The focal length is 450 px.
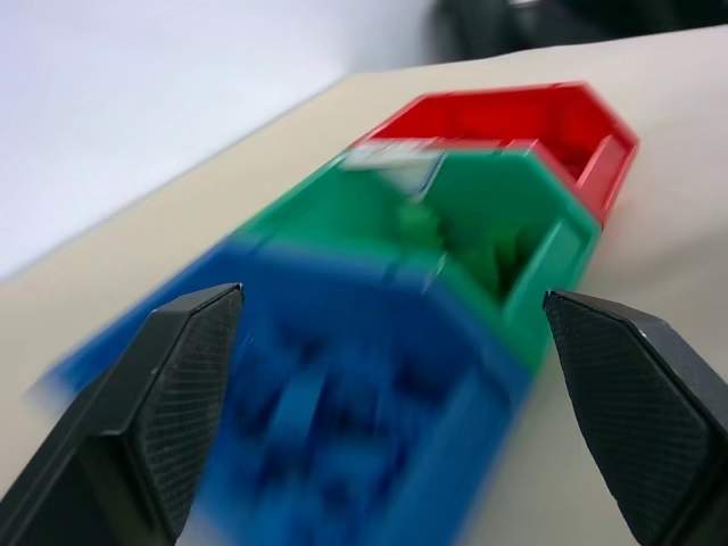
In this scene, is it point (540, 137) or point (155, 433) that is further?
point (540, 137)

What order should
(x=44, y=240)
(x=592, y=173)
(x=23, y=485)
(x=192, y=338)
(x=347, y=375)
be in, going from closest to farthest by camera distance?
(x=23, y=485)
(x=192, y=338)
(x=347, y=375)
(x=592, y=173)
(x=44, y=240)

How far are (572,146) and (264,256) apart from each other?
0.838 feet

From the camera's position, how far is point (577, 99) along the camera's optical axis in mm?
325

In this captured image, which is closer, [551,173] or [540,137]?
[551,173]

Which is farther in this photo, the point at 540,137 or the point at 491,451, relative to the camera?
the point at 540,137

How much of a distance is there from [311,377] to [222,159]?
57.3 cm

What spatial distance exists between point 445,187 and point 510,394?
0.497 ft

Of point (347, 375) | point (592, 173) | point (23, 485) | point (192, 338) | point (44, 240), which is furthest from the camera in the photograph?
point (44, 240)

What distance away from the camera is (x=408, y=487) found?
141 mm

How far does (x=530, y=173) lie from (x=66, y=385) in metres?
0.25

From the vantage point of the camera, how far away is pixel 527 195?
0.833ft

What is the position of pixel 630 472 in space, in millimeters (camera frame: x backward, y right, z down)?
(-70, 42, 31)

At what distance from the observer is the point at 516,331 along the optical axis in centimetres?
18.5

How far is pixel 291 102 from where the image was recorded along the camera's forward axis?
2.662 feet

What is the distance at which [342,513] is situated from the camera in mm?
172

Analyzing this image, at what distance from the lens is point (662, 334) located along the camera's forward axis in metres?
0.07

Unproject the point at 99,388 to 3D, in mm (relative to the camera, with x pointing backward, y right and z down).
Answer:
(-62, -37, 16)

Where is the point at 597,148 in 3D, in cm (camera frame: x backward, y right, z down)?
(-33.2, 17.5, -9.5)

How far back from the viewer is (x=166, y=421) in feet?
0.21

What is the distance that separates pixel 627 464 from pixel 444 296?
105 mm

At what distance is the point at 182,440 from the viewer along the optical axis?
69 millimetres

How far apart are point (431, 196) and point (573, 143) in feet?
0.44
